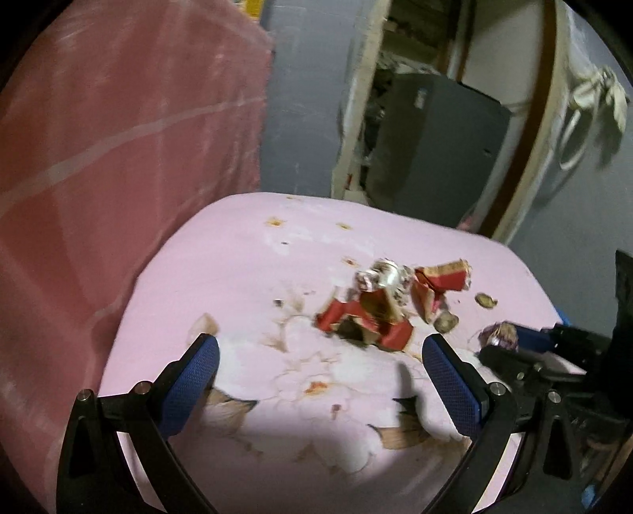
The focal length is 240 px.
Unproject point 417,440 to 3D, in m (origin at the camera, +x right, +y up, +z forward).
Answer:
(0.051, -0.088, 0.092)

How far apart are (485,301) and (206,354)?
0.763 feet

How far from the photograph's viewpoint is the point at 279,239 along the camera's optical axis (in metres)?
0.195

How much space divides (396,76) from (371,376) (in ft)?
4.830

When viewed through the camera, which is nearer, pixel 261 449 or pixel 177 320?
pixel 261 449

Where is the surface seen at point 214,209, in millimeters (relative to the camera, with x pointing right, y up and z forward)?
(-106, 58, 226)

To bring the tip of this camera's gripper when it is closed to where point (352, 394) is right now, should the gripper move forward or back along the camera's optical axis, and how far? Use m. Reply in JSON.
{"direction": "back", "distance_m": 0.019}

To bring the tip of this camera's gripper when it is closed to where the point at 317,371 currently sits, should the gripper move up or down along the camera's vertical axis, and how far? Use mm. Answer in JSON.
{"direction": "down", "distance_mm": 20}

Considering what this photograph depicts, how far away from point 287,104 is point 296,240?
479mm

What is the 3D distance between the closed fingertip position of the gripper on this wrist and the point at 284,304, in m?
0.030

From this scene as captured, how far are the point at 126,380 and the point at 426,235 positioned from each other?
0.310 metres

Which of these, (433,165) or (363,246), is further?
(433,165)

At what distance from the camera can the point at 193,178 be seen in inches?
9.00

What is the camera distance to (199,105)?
180 mm

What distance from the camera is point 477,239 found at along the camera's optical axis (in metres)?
0.293

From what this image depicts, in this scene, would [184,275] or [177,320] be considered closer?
[177,320]

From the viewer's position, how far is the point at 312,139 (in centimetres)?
56.1

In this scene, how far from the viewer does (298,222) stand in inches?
8.47

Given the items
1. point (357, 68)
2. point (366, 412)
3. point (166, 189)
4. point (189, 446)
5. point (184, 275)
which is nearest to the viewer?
point (189, 446)

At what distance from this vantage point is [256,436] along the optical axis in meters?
0.087

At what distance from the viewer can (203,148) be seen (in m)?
0.229

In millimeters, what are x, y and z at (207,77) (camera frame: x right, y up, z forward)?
(-111, 189, 168)

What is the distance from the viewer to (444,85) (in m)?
0.687

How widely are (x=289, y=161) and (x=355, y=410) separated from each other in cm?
61.3

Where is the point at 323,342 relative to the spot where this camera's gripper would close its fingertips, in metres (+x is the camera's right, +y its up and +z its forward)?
(0.003, -0.008, 0.002)

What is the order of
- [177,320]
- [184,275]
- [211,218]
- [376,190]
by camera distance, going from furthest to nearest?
1. [376,190]
2. [211,218]
3. [184,275]
4. [177,320]

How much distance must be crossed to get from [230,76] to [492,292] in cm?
39.3
